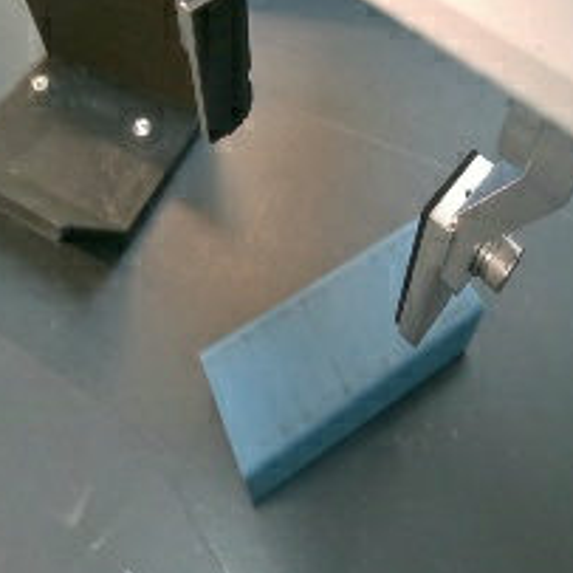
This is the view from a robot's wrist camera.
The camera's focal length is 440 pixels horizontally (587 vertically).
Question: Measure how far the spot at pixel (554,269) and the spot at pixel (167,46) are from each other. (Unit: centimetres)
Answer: 20.6 cm.

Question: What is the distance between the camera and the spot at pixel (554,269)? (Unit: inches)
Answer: 7.8 in.

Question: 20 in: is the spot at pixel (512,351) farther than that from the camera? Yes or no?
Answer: No.

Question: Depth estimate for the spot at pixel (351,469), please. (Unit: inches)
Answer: 6.5 in.

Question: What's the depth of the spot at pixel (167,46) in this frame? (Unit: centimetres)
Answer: 22.8 cm.

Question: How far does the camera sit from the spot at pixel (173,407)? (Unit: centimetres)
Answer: 17.9 cm.

